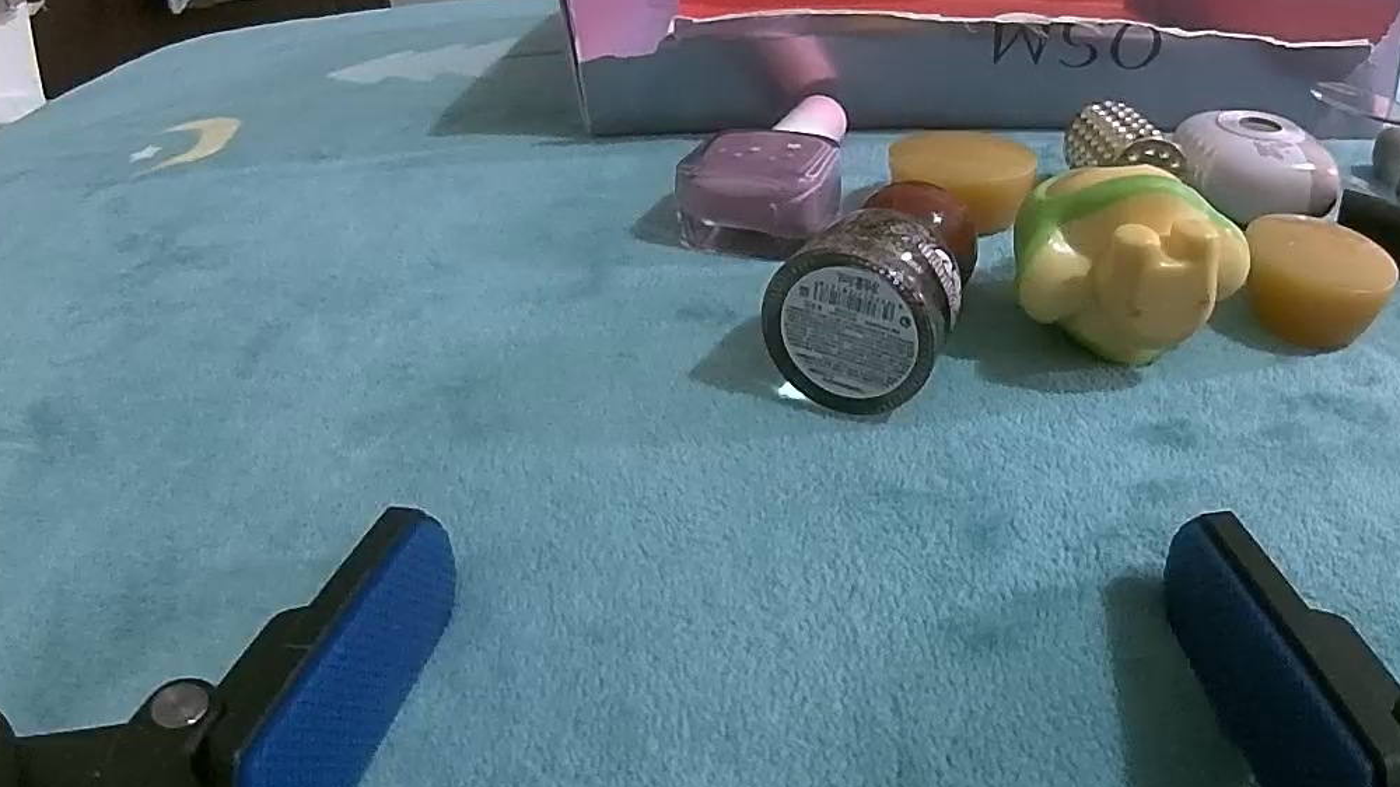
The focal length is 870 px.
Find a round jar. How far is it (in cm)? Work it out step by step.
Pixel: (863, 307)
Edge pixels: (799, 390), (928, 232)
Size in the image = √((928 - 799)² + (390 - 232)²) = 204 px
True size ≈ 3.5 cm
Depth = focal length × true size / size in the image = 870 × 3.5 / 204 = 14.9 cm
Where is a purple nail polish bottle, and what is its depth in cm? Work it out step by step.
Pixel: (753, 193)
Edge pixels: (679, 223), (839, 156)
Size in the image = √((839 - 679)² + (223 - 156)²) = 173 px
True size ≈ 4.1 cm
Depth = focal length × true size / size in the image = 870 × 4.1 / 173 = 20.6 cm
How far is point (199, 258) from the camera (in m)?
0.197
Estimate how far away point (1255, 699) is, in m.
0.078
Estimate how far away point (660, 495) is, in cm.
12.8
